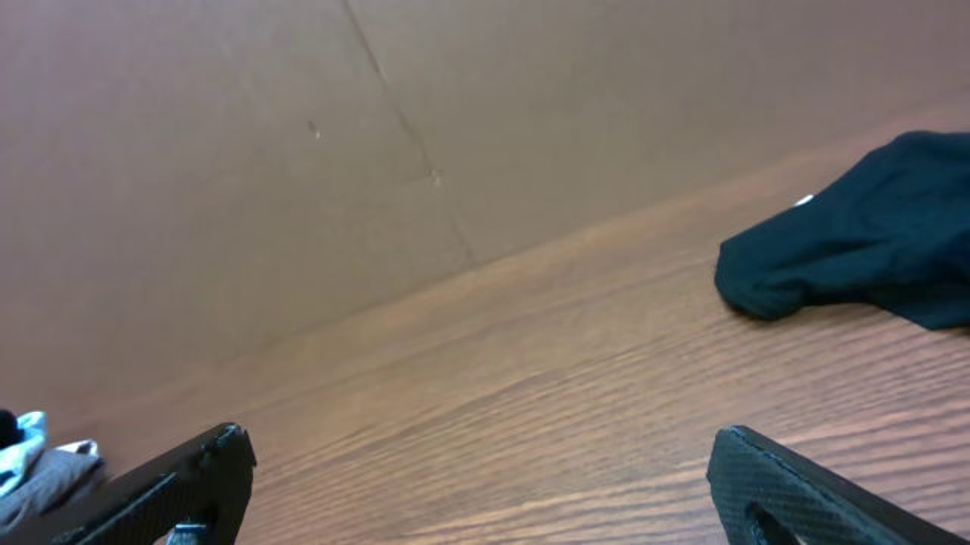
Seen from the camera, the black garment at (870, 244) lies at a depth of 0.34m.
The left-right offset of the black garment at (870, 244) with respect to the end effector is 0.27m right.
